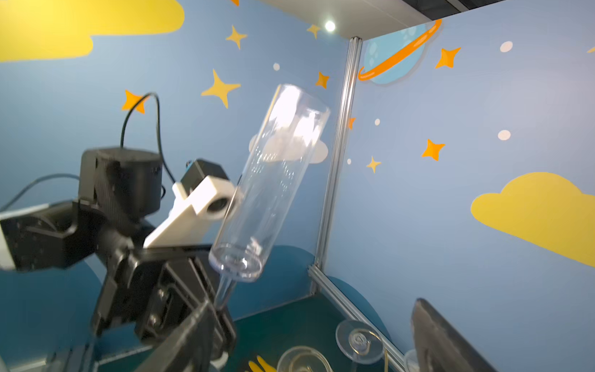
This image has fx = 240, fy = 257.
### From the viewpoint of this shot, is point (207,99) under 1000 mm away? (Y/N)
Y

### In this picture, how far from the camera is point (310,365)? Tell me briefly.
Roughly 330 mm.

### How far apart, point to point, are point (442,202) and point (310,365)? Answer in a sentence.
My estimate is 486 mm.

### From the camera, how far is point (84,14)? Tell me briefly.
Somewhere near 527 mm.

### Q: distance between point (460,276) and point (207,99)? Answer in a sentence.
That's roughly 783 mm.

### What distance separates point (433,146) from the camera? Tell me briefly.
About 625 mm from the camera.

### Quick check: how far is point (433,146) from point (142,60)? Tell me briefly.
About 764 mm, straight-line.

